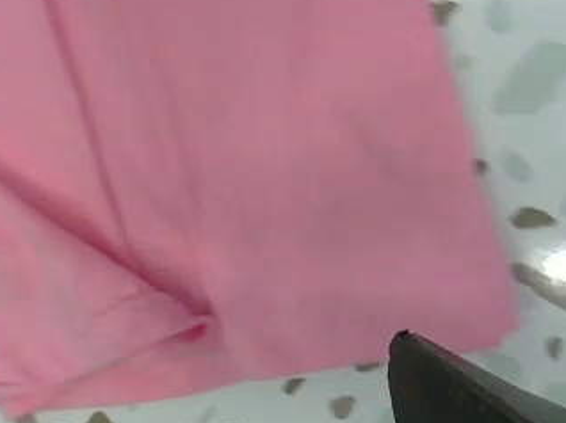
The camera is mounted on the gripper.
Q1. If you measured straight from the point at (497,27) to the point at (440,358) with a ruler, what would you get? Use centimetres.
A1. About 14.9cm.

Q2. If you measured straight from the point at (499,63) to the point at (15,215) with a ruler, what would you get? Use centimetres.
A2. About 19.5cm.

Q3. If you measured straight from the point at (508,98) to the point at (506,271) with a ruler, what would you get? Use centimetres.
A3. About 5.8cm.

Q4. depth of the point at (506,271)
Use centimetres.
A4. 25.2cm or so.

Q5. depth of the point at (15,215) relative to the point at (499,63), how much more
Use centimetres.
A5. Something like 4.5cm.

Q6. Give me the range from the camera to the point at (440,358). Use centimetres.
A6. 12.5cm, roughly.

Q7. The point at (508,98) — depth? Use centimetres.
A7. Around 24.4cm.

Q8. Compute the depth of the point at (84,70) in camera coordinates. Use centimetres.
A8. Looks like 27.2cm.

